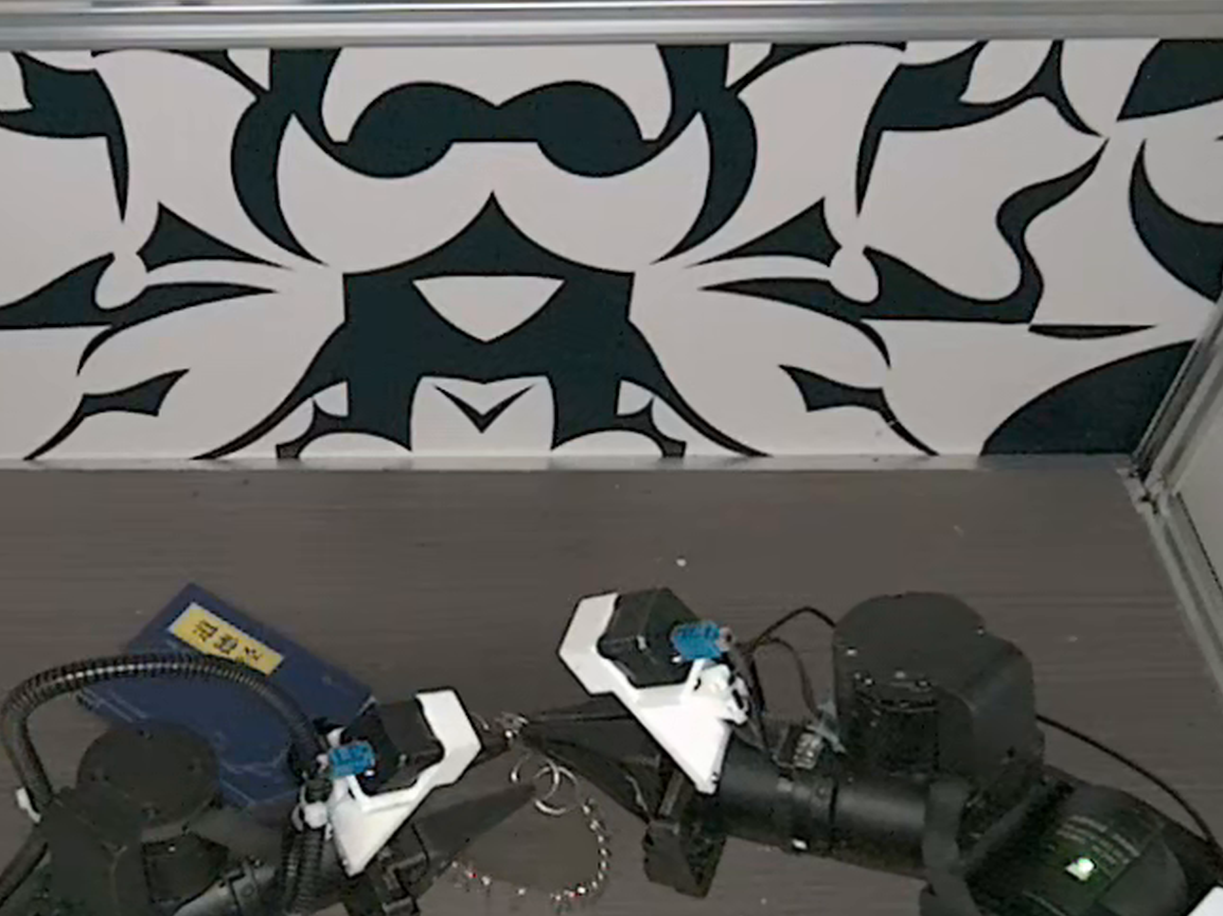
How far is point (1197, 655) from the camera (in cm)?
114.0
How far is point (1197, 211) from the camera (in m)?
1.084
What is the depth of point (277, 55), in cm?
98.9
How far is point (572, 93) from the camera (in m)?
1.009
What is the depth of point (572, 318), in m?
1.157
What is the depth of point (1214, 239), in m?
1.106
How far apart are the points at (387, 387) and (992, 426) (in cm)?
52.9
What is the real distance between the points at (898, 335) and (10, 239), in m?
0.715
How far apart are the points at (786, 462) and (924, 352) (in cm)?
14.3
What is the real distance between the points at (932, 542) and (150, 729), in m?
0.858
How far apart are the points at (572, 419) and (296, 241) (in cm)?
29.2
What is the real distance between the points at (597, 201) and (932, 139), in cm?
24.6
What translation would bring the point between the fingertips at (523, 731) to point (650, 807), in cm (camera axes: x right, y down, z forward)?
5.4, 3.1, -4.1
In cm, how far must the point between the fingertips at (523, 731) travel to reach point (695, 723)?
9.8
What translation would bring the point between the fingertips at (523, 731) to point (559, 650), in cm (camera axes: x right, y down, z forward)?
0.8, -4.1, -9.8
